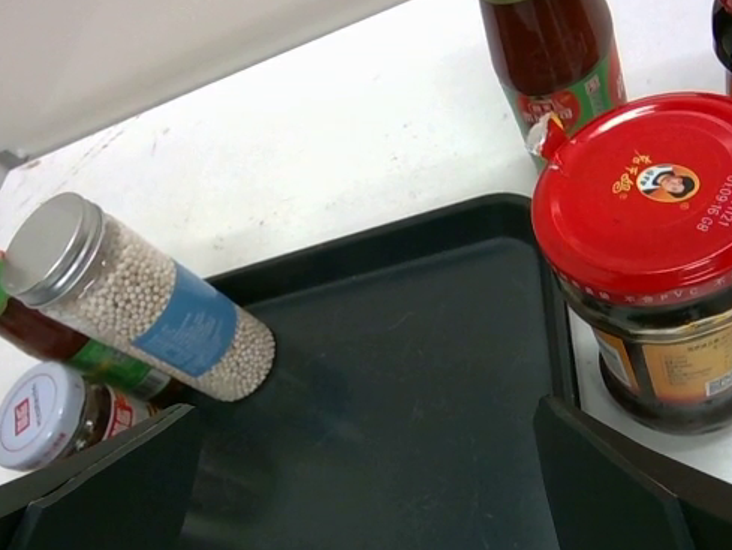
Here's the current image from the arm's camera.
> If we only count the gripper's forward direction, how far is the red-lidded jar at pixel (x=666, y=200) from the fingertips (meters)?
The red-lidded jar at pixel (x=666, y=200): 0.045 meters.
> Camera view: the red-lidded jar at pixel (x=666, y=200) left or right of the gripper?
Should be right.
